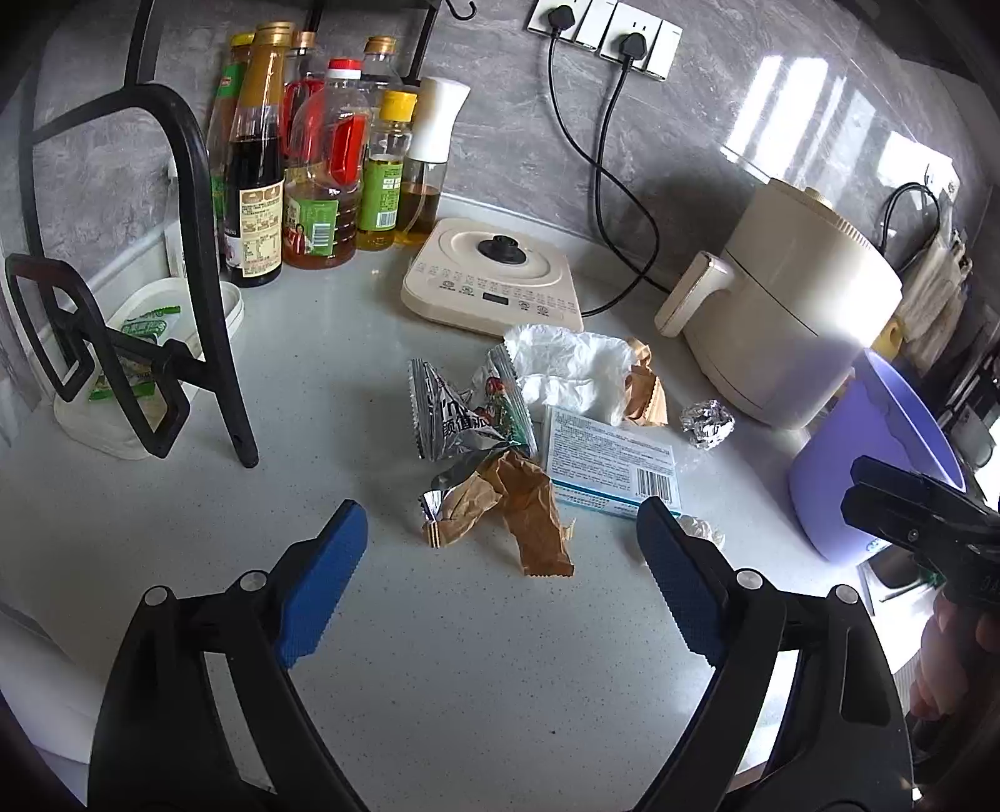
[request] Would the white tissue @ (x=570, y=370) make it through a 3.1 cm-wide passage?
[reply] No.
[request] How far is the shiny wrapper @ (x=706, y=421) from where the picture was taken? Tell me briefly.
[reply] About 30.4 cm.
[request] Work out how far the torn brown paper wrapper @ (x=644, y=390) is from the camera's viewpoint. Tell me briefly.
[reply] Maybe 25.2 cm.
[request] Compare the depth of the white air fryer @ (x=775, y=316) and the white tissue @ (x=570, y=370); which is closer to the camera? Tell me briefly.
[reply] Should be the white tissue.
